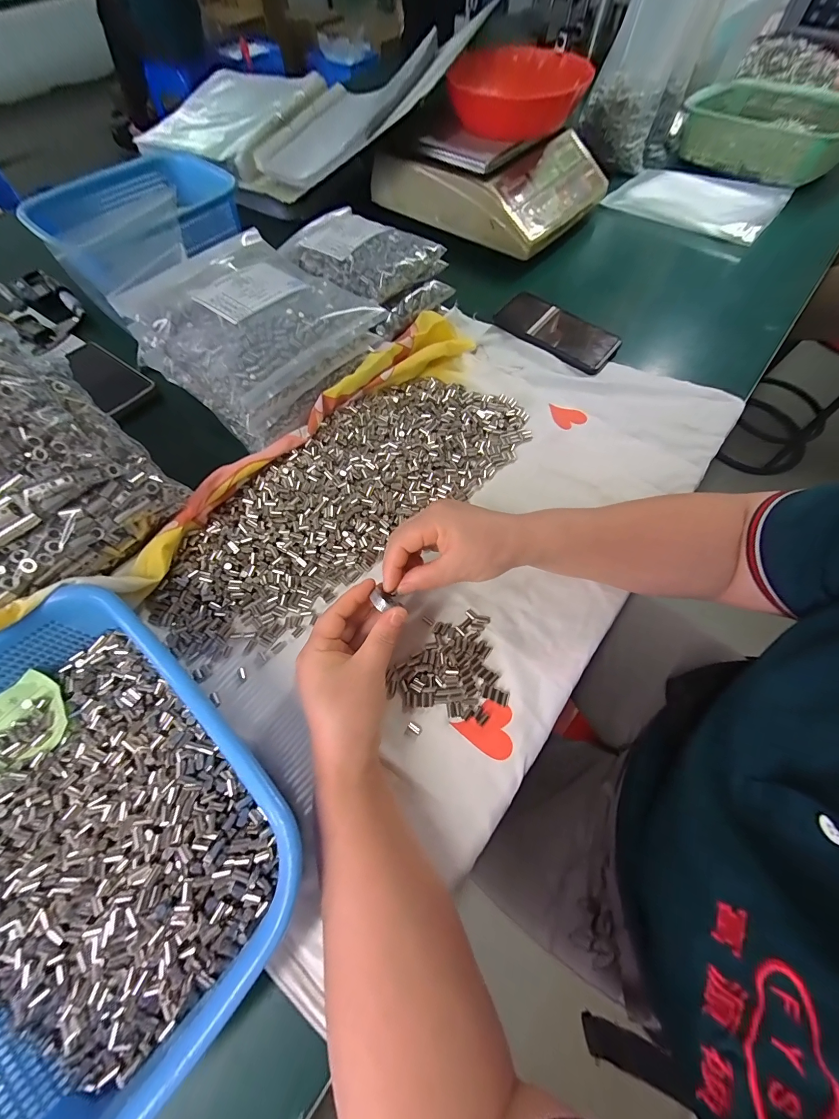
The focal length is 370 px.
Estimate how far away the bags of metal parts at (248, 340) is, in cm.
41.9
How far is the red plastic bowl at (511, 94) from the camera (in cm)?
56.6
